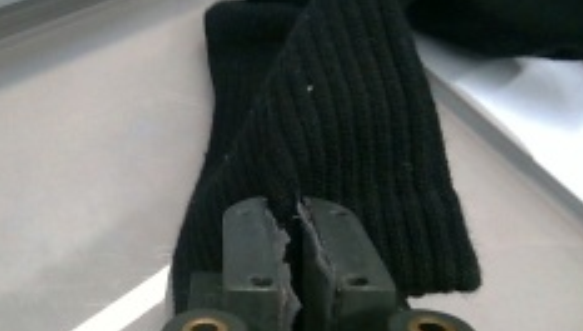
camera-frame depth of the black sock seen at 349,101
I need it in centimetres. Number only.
10.1
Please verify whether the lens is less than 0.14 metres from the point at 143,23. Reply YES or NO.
NO
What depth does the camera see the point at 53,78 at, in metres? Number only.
0.157
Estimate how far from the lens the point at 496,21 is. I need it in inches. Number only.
8.4
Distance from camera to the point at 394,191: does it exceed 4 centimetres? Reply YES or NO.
YES
